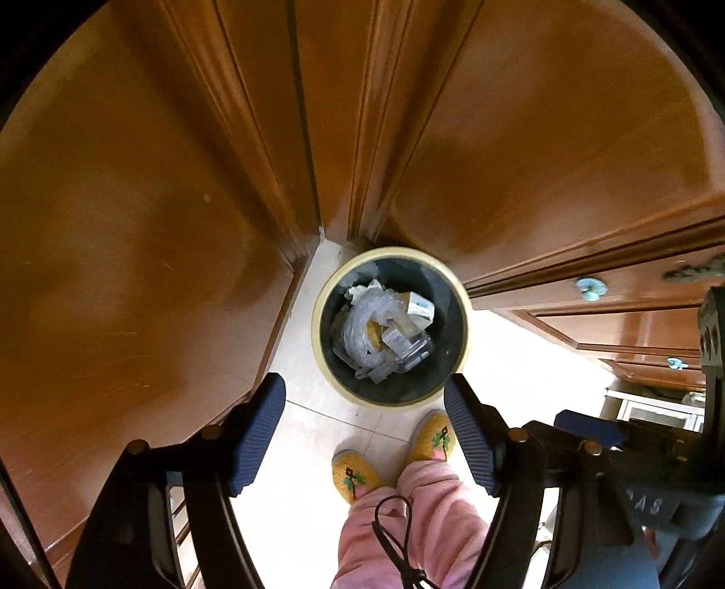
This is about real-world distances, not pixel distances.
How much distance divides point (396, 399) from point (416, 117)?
37.6cm

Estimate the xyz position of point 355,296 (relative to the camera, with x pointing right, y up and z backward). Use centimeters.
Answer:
(-0.9, 1.8, -48.1)

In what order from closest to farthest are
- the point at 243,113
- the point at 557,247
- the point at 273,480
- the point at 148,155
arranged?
the point at 148,155 → the point at 243,113 → the point at 557,247 → the point at 273,480

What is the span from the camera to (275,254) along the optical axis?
341 millimetres

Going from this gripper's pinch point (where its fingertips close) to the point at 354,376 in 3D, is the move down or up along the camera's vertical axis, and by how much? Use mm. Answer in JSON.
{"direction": "down", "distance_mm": 86}

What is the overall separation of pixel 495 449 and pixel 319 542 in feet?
2.658

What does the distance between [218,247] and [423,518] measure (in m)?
0.535

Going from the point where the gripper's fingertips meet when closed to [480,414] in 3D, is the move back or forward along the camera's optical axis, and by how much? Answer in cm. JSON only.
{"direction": "back", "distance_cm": 4.4}

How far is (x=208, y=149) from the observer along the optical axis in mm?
121

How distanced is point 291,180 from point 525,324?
59.1cm

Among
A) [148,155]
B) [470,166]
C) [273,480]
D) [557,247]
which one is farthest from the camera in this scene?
[273,480]

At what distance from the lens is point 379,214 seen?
35.8cm

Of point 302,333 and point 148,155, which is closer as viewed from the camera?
point 148,155

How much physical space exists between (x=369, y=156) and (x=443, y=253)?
0.204 m

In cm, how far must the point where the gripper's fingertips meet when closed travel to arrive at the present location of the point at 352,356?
35.4

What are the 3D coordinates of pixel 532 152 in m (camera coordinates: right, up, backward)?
(0.113, 0.102, -0.138)

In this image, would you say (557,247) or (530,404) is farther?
(530,404)

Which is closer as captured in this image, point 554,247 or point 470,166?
point 470,166

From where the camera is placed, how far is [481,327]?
24.54 inches

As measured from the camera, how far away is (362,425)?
23.68 inches

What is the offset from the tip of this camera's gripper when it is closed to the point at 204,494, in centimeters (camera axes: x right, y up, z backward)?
(-3.9, -1.3, 8.0)

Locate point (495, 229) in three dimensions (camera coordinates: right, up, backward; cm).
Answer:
(14.0, 8.1, -25.9)

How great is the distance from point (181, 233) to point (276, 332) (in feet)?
1.250

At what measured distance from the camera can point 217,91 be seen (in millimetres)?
96

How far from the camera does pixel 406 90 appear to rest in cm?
13.6

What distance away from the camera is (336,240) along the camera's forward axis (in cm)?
57.3

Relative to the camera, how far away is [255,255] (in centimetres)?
27.6
